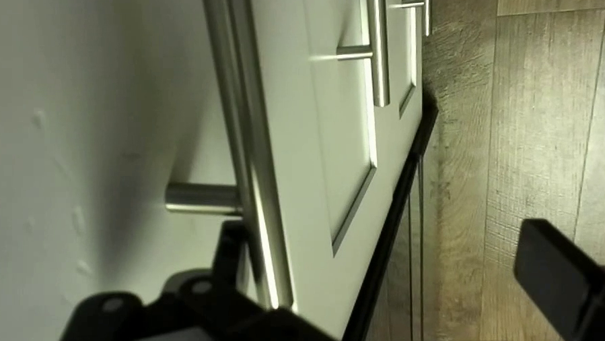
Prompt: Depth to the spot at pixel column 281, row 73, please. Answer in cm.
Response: 24.5 cm.

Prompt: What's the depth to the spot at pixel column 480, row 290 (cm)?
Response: 100.5 cm.

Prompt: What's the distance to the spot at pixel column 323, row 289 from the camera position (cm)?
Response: 30.3 cm.

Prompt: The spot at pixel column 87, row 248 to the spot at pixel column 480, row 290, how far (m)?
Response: 1.001 m.

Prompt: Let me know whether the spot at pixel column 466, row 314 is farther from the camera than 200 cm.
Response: No.

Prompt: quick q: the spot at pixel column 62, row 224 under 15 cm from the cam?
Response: Yes.

